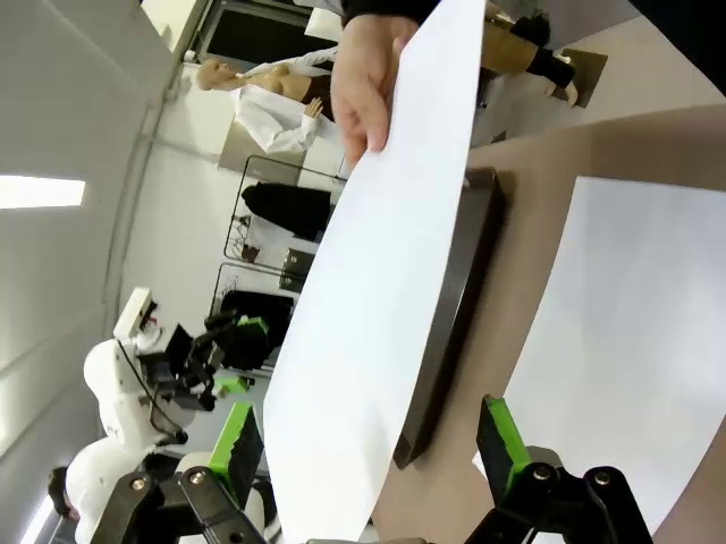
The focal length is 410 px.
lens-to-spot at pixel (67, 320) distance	2.9m
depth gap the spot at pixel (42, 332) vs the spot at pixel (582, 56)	0.9m
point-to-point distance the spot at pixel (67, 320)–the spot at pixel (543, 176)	3.8m
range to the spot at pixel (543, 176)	0.4m
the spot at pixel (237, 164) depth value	4.1m
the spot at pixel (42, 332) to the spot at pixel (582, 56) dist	3.9m
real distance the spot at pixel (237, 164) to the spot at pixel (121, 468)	3.9m
